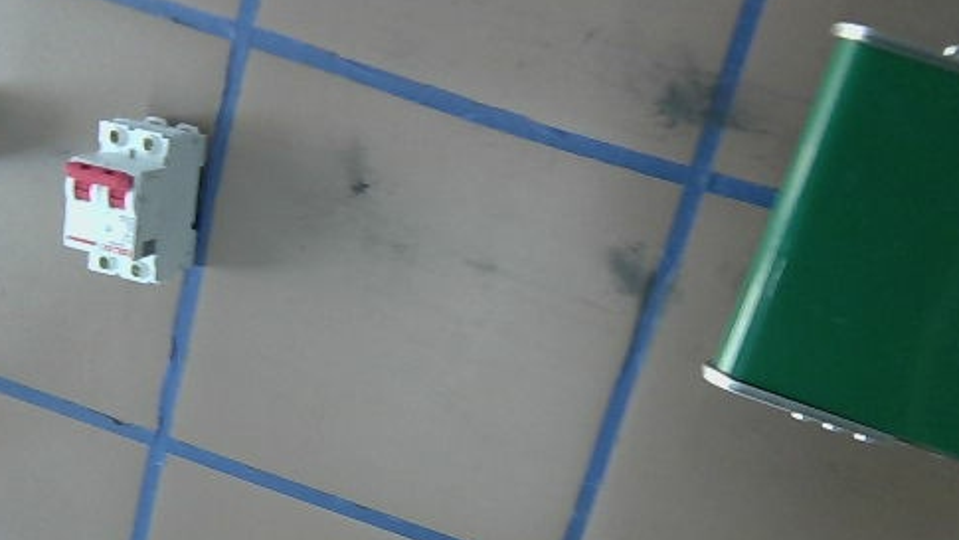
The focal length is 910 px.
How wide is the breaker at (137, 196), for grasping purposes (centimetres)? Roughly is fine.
~7 centimetres
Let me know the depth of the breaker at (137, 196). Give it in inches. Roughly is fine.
~17 inches
